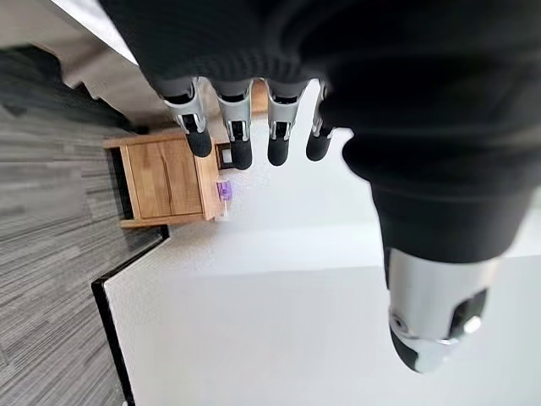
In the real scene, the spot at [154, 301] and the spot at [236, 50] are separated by 1142 millimetres, point to point.
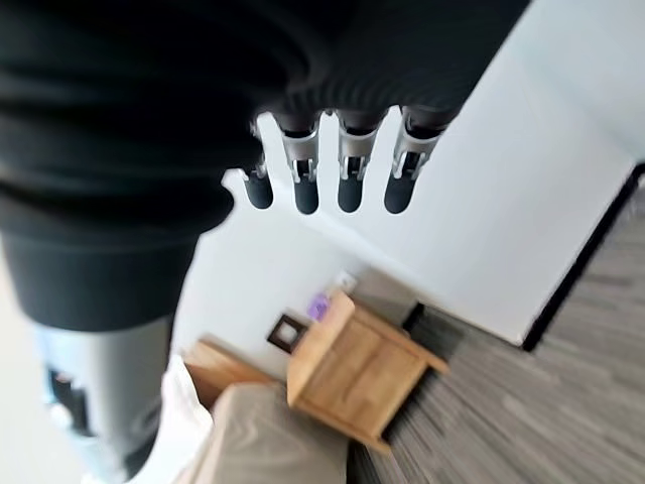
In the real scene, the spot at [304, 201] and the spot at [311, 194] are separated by 6 millimetres, point to point.
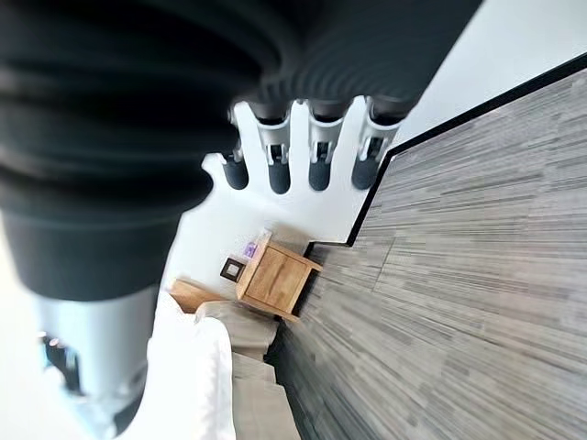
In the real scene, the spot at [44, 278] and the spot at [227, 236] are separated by 1998 millimetres, point to point.
